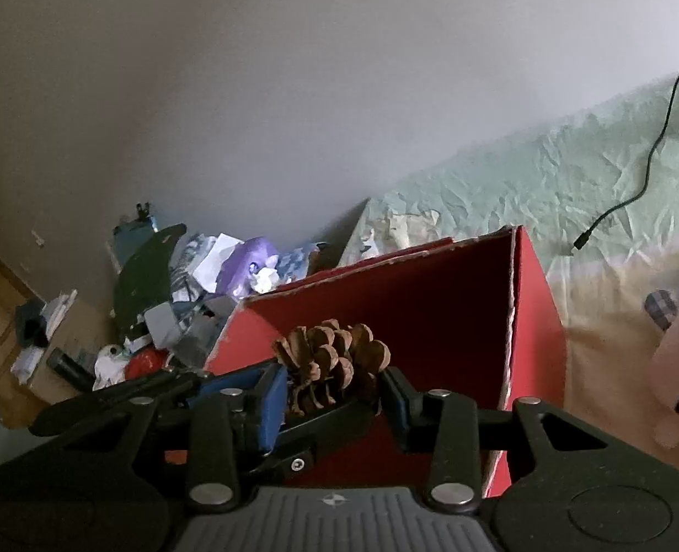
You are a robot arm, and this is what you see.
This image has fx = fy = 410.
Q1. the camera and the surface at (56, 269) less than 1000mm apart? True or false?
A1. False.

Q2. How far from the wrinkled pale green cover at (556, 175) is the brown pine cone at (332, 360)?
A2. 433mm.

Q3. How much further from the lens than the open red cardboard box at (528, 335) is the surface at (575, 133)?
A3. 262mm.

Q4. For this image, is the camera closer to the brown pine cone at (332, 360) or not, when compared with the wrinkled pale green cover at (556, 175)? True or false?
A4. True.

